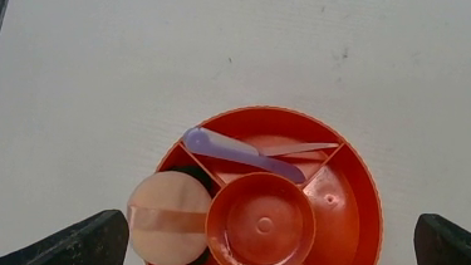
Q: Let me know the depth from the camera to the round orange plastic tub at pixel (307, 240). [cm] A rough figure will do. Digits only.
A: 27
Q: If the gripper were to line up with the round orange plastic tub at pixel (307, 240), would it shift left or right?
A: right
